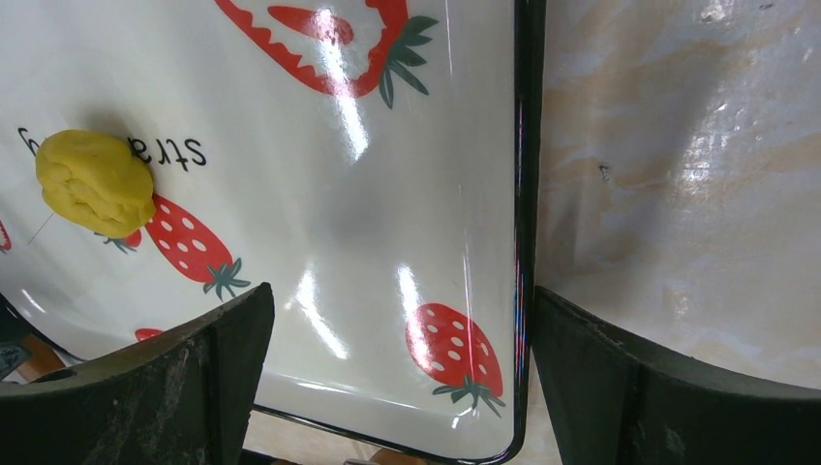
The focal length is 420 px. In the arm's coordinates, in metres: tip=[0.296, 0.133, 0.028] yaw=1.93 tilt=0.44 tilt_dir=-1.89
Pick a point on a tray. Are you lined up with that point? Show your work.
Tray: at (346, 173)
Where the gripper would land: (412, 270)
Gap right in the image ≈ -0.024 m
Gap up in the image ≈ 0.038 m
Image right, in the arm's axes = (cos(yaw), sin(yaw)) = (cos(1.93), sin(1.93)) = (-0.352, 0.936)
Image up, in the arm's axes = (-sin(yaw), cos(yaw)) = (-0.936, -0.352)
Move = gap right × image right + gap up × image up = -0.024 × (-0.352, 0.936) + 0.038 × (-0.936, -0.352) = (-0.027, -0.036) m
New position = tip + move = (0.296, 0.133) + (-0.027, -0.036) = (0.269, 0.097) m
Distance to move = √((-0.027)² + (-0.036)²) = 0.045 m
Lined up (within 0.02 m)? 0.045 ≥ 0.02, so no
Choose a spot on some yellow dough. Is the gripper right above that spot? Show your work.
Yellow dough: at (95, 179)
Where the gripper would land: (412, 270)
Gap right in the image ≈ -0.114 m
Gap up in the image ≈ 0.031 m
Image right, in the arm's axes = (cos(yaw), sin(yaw)) = (cos(1.93), sin(1.93)) = (-0.352, 0.936)
Image up, in the arm's axes = (-sin(yaw), cos(yaw)) = (-0.936, -0.352)
Move = gap right × image right + gap up × image up = -0.114 × (-0.352, 0.936) + 0.031 × (-0.936, -0.352) = (0.011, -0.118) m
New position = tip + move = (0.296, 0.133) + (0.011, -0.118) = (0.307, 0.015) m
Distance to move = √(0.011² + (-0.118)²) = 0.119 m
Lined up (within 0.02 m)? 0.119 ≥ 0.02, so no
